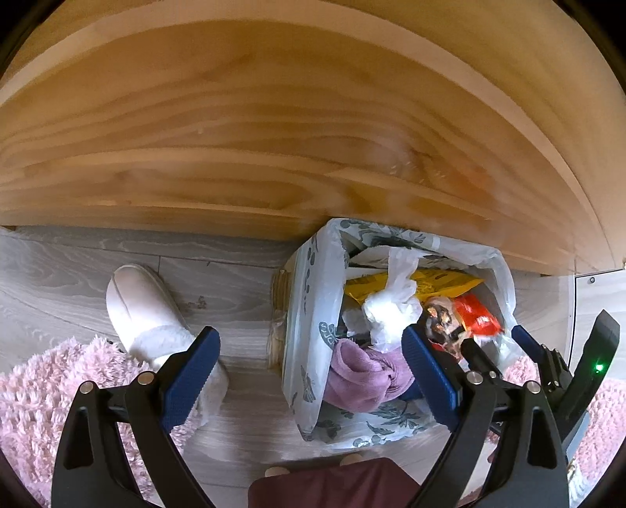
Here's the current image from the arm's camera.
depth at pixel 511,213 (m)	0.128
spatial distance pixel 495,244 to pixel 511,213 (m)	0.105
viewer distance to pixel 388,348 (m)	0.172
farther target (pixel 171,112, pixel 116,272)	pixel 116,272
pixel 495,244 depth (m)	0.212
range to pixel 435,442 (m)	0.371
